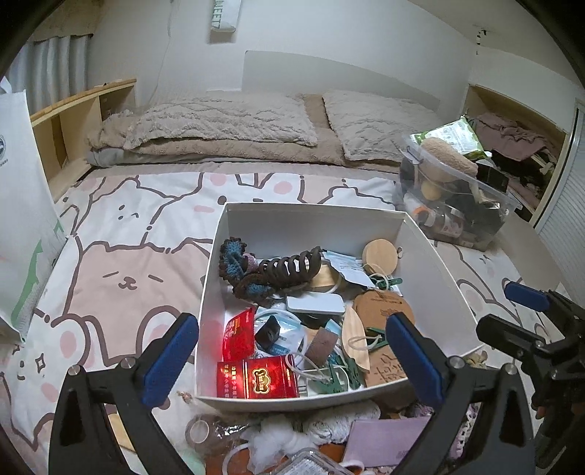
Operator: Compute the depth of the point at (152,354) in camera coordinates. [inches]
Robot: 2.8
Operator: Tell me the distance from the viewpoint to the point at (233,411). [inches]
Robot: 7.1
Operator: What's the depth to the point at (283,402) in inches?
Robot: 5.6
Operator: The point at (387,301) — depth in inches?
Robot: 12.6
